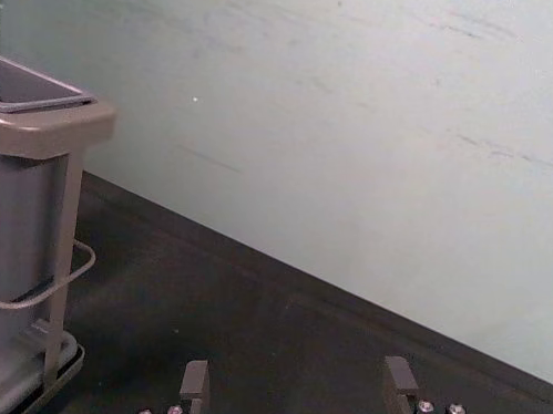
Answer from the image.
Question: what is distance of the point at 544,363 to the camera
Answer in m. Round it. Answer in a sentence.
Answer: That's 0.71 m.

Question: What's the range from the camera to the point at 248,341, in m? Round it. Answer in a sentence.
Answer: The point at 248,341 sits about 0.32 m away.

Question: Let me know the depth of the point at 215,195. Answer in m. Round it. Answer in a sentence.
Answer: It's about 0.77 m away.

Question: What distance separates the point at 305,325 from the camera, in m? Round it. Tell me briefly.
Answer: 0.36 m or so.

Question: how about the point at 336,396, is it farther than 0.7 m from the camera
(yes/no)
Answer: No

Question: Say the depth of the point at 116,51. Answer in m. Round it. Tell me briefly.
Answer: About 0.74 m from the camera.

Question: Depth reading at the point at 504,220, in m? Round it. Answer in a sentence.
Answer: The camera is 0.65 m from the point at 504,220.

